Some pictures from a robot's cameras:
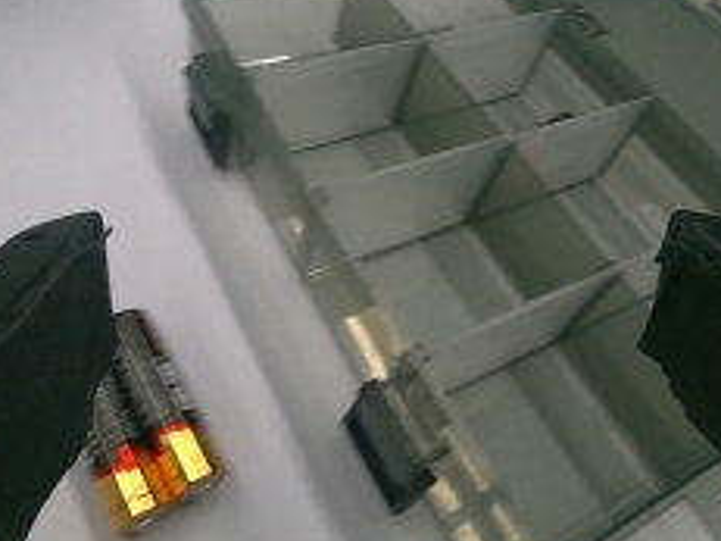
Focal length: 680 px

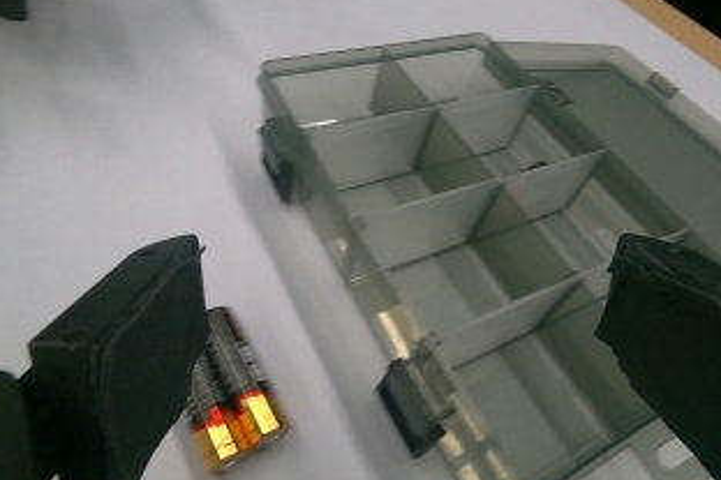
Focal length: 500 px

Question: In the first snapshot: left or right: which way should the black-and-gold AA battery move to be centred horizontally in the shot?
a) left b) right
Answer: b) right

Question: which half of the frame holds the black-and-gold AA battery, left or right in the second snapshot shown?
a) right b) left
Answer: b) left

